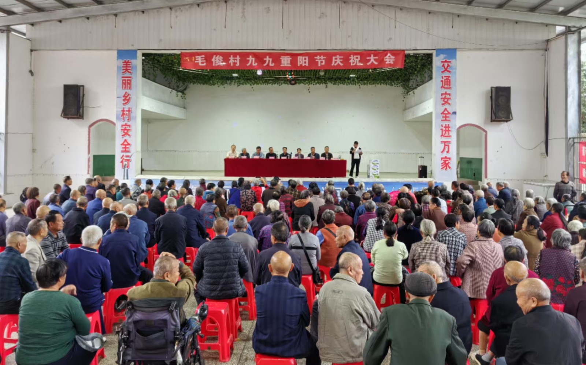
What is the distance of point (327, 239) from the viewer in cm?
483

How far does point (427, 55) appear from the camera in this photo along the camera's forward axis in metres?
14.4

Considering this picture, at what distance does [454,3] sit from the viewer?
11984 mm

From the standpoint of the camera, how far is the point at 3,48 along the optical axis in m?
11.9

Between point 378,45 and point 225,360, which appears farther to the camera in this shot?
point 378,45

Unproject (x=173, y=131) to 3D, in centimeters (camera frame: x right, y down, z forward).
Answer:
(-509, -218, 1922)

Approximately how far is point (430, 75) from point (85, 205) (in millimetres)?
12636

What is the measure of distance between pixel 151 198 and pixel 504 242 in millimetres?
4920

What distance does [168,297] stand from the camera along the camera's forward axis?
2.84 m

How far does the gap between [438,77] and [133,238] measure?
10.5 metres

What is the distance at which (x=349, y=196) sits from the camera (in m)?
7.31

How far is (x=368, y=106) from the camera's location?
1895 centimetres

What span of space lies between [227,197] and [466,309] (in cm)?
764

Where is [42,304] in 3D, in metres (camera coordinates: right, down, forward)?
(-1.43, 0.70, 2.59)

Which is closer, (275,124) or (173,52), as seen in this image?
(173,52)

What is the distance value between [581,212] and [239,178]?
18.6ft

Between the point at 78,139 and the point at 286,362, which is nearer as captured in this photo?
the point at 286,362

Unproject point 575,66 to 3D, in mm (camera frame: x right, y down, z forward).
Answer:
(7357, -3033, 11781)

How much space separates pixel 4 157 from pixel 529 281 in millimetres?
12924

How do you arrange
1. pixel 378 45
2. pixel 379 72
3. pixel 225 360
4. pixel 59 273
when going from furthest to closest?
pixel 379 72 → pixel 378 45 → pixel 225 360 → pixel 59 273

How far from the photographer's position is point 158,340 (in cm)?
261

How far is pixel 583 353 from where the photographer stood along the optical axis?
2688mm

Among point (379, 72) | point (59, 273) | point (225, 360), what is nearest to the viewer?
point (59, 273)
